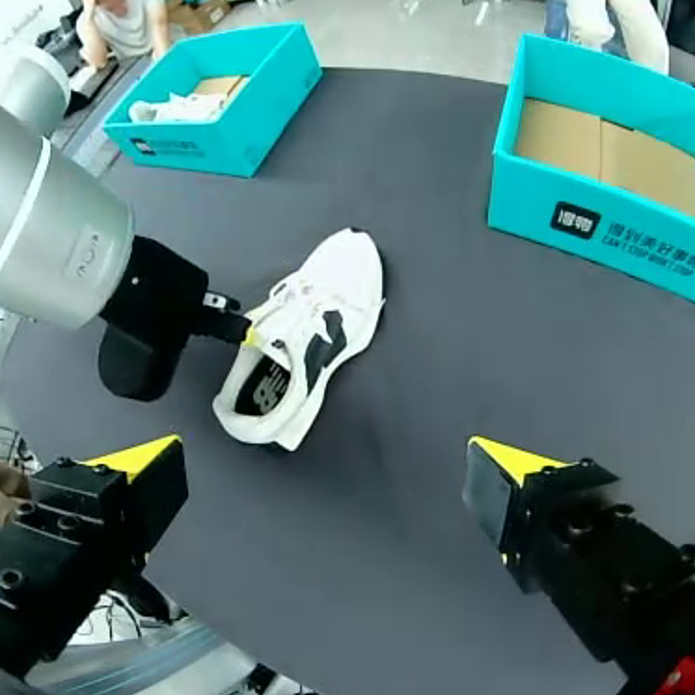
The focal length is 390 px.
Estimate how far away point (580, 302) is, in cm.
41.4
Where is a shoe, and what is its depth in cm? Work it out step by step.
Position in the image: (317, 319)
Edge pixels: (233, 435), (370, 239)
Span in the image = √((370 - 233)² + (435 - 239)²) = 239 px
Physical span ≈ 28.0 cm
Distance = focal length · physical span / span in the image = 390 · 28.0 / 239 = 45.7 cm
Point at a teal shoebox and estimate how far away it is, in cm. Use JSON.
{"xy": [619, 161], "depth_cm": 46.0}
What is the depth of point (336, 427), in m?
0.45
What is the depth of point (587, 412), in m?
0.36
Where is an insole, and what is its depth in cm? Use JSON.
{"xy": [263, 392], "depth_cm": 44.3}
